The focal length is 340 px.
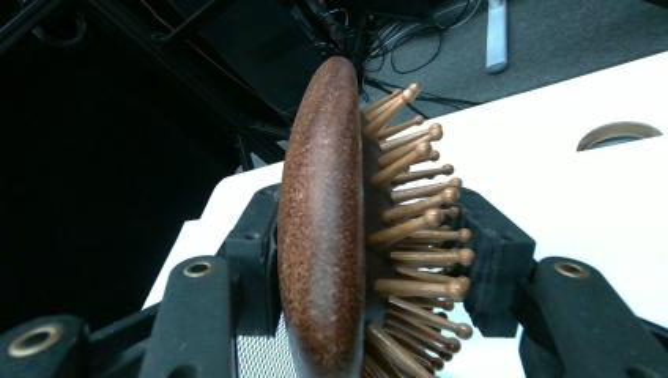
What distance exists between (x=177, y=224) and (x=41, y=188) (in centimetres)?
48.0

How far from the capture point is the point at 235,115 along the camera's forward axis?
150.3 centimetres

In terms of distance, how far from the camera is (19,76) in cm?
100.6

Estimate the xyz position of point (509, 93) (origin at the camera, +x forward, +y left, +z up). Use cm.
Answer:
(115.6, -59.8, 32.1)

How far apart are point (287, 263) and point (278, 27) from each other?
4.937 feet

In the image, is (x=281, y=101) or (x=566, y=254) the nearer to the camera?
(x=566, y=254)

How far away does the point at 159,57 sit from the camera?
1.239 meters

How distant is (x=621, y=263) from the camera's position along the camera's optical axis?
0.630 feet

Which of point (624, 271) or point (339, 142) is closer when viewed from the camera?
point (339, 142)

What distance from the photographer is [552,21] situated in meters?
1.211

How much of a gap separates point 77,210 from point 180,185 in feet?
1.299

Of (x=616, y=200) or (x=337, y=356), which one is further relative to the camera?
(x=616, y=200)

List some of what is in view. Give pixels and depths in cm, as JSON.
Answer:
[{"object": "wooden brush", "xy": [347, 229], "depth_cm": 6.3}]

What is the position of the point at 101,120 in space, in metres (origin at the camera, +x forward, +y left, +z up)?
(1.193, 0.814, 0.238)

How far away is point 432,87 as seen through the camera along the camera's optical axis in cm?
141.6

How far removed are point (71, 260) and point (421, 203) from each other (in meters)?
1.319

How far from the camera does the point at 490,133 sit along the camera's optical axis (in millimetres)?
321

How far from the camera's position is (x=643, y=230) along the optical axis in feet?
0.637
